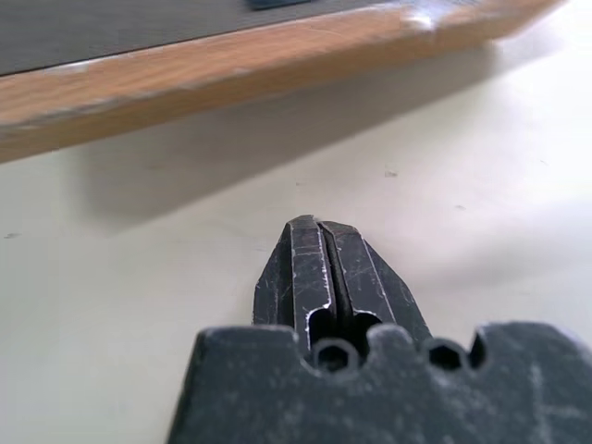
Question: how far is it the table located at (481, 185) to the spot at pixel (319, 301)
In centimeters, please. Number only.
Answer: 8.5

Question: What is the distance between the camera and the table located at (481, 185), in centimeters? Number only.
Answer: 12.1

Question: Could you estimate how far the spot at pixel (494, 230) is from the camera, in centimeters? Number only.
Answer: 11.5

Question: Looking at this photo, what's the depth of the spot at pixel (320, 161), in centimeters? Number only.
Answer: 12.0

